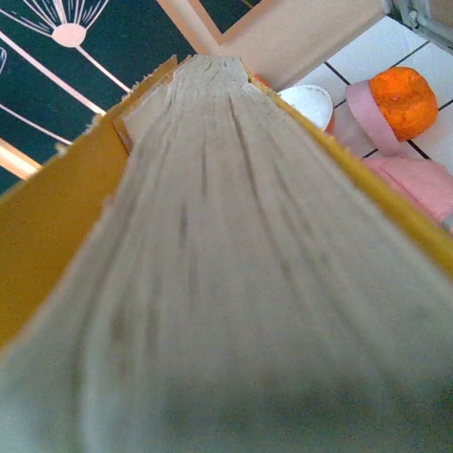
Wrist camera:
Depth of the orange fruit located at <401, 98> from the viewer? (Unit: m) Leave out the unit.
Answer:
0.37
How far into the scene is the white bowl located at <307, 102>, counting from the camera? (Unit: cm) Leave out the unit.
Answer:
45
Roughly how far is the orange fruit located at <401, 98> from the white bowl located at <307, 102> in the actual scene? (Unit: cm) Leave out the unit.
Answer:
11
